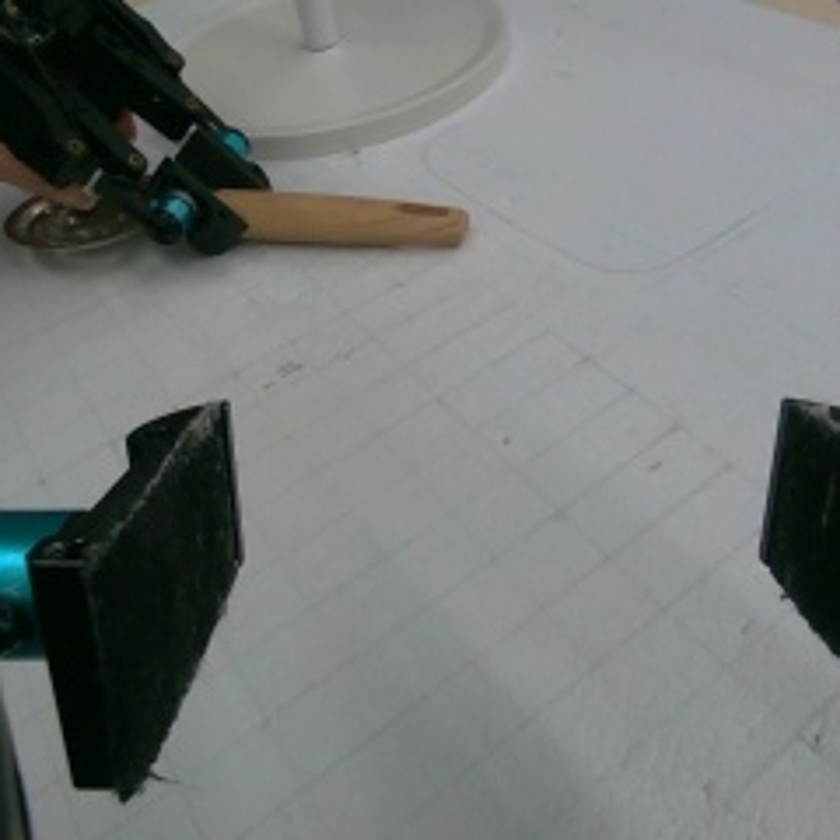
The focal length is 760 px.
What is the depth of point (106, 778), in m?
0.068
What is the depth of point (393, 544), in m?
0.214
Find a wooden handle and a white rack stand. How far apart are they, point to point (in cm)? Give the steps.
Wooden handle: pixel (292, 218), depth ≈ 30.8 cm
White rack stand: pixel (334, 78), depth ≈ 39.7 cm
Gap in the image plane ≈ 9.7 cm
Depth gap = 39.7 − 30.8 = 8.9 cm
Distance = √(gap in the image plane² + depth gap²) = √(9.7² + 8.9²) = 13.2 cm
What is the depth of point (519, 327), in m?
0.268
